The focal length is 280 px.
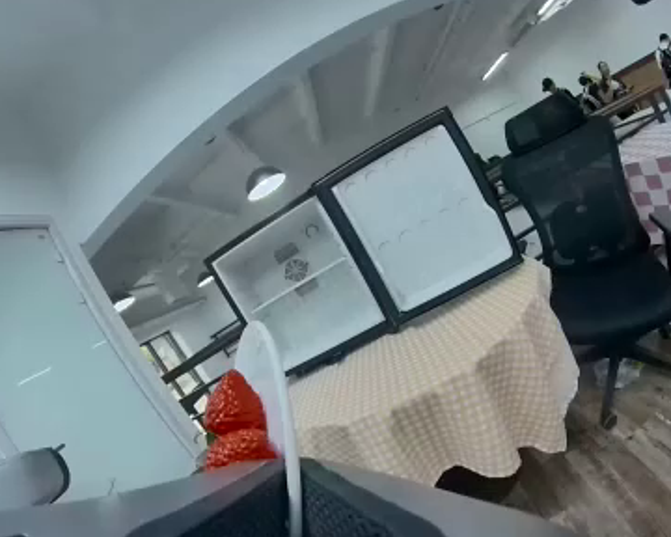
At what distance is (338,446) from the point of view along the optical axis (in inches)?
21.08

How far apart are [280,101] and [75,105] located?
2.635 meters

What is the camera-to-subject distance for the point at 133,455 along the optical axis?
45.35 inches

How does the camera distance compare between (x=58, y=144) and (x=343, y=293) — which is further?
(x=58, y=144)

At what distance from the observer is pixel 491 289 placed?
0.736 meters

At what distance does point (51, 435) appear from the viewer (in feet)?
2.618

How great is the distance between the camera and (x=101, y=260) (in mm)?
3439

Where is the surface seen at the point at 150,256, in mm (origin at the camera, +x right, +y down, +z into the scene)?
(-3034, -309, 4105)

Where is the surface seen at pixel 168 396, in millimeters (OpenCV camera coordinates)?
(-1175, 874, 1627)

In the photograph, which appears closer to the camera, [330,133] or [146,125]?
[146,125]

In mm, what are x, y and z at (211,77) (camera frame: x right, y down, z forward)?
(-737, -1263, 1596)

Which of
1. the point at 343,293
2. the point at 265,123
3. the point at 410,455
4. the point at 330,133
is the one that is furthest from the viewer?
the point at 330,133

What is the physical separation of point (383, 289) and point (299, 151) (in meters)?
4.712

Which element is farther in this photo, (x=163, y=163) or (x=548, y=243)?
(x=163, y=163)

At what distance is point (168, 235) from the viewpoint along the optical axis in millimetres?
4150

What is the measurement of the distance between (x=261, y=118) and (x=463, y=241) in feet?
12.988

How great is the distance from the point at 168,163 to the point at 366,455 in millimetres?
2011

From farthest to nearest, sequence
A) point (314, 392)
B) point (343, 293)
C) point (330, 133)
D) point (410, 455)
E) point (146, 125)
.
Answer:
1. point (330, 133)
2. point (146, 125)
3. point (343, 293)
4. point (314, 392)
5. point (410, 455)

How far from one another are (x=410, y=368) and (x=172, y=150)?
1.866m

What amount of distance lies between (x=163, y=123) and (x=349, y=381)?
1.961m

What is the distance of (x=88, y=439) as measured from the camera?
0.973 m

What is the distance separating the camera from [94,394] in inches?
46.13

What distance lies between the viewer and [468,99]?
4.597m
